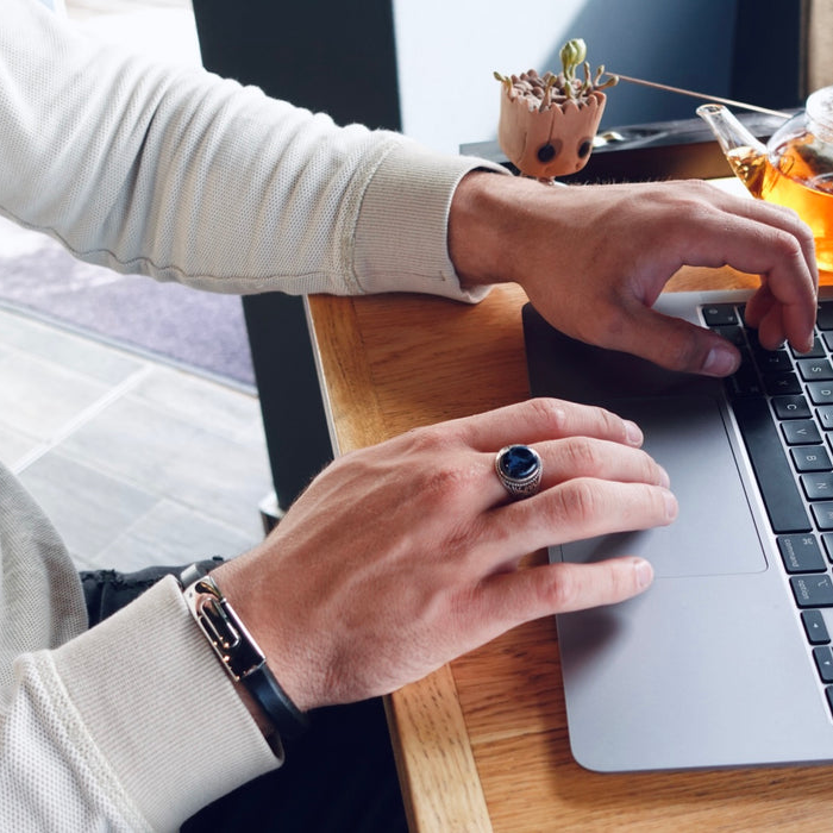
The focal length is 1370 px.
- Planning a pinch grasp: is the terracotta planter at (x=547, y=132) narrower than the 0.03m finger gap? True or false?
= false
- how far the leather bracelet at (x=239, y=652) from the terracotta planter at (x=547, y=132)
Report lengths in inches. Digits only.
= 13.7
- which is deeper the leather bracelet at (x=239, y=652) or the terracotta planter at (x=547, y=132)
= terracotta planter
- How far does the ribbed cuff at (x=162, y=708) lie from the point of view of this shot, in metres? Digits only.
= 0.559
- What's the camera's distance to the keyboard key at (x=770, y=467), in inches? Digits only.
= 25.2
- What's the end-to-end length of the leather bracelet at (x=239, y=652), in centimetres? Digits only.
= 8.3
